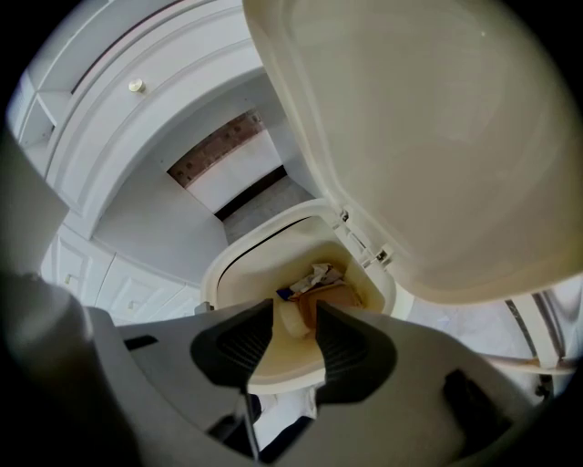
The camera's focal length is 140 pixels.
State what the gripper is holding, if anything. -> Nothing visible.
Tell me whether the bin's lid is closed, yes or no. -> No, the bin's lid is open.
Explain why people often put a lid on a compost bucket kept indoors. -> A lid helps keep smells in and insects out.
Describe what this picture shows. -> A gripper with two black fingers is positioned over an open cream bin with some discarded items inside, near white cabinets with round knobs.
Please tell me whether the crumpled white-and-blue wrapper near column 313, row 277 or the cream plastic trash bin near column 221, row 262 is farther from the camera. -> The crumpled white-and-blue wrapper
